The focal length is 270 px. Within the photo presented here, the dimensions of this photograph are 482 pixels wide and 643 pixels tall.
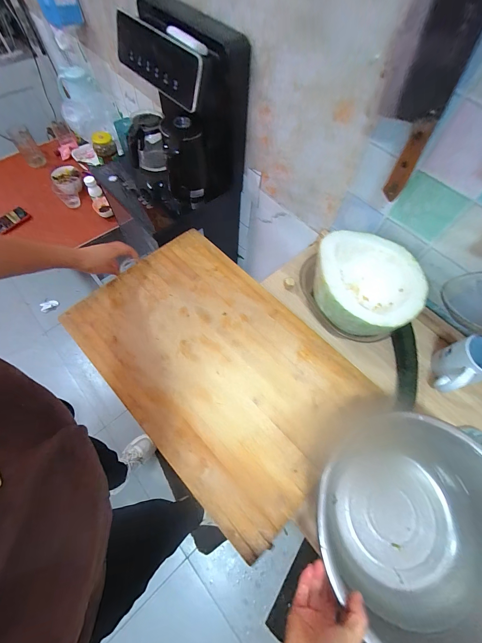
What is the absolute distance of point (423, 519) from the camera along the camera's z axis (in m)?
0.415

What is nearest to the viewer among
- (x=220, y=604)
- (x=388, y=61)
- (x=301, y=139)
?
(x=388, y=61)

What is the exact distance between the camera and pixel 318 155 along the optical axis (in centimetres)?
58.1

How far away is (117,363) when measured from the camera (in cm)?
50.7

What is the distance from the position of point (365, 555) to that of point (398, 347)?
0.359 meters

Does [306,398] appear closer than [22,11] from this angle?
Yes

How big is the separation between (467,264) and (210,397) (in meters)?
0.517

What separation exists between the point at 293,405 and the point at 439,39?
54.1 centimetres

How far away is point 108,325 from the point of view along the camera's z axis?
537mm

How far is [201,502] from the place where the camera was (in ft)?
1.369

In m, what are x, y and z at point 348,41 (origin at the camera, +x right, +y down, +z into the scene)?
(0.197, -0.516, 0.489)

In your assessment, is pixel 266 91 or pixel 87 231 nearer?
pixel 266 91

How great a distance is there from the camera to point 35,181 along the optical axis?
1059 mm

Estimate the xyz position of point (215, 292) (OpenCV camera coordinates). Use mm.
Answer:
(-55, -63, 583)

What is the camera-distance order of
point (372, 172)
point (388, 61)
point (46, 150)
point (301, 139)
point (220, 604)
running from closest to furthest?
point (388, 61) → point (372, 172) → point (301, 139) → point (220, 604) → point (46, 150)

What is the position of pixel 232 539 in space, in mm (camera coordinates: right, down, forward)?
(-13, 329, 400)

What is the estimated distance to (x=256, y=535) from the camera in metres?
0.402

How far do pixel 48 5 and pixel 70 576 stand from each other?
57.67 inches

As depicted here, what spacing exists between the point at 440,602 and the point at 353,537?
12.2 centimetres

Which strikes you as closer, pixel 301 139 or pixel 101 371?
pixel 101 371

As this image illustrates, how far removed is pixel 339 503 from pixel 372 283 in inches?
16.11

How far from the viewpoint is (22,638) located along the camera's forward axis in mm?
145

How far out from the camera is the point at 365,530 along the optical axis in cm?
42.0
